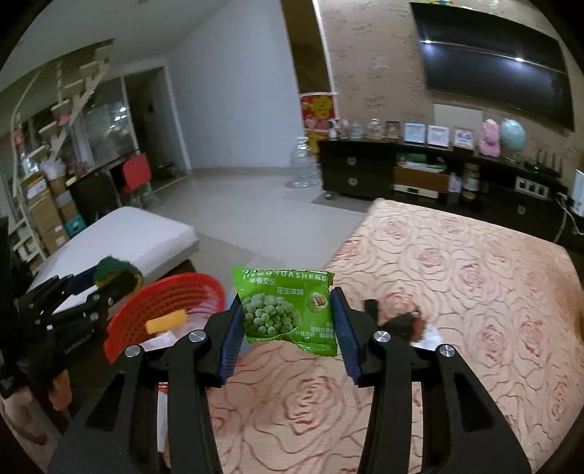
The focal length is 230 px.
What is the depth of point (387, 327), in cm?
20.9
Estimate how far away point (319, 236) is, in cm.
124.1
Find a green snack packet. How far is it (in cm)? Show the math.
Position in the image: (287, 305)
Opposite edges: (283, 340), (286, 270)
Size in pixels = sqrt((286 - 283)^2 + (340 - 270)^2) = 70 px
True size ≈ 3.8 cm
Distance = focal length * true size / size in pixels = 230 * 3.8 / 70 = 12.5 cm
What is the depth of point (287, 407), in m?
0.205
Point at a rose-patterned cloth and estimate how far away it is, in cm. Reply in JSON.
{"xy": [284, 399], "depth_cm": 21.5}
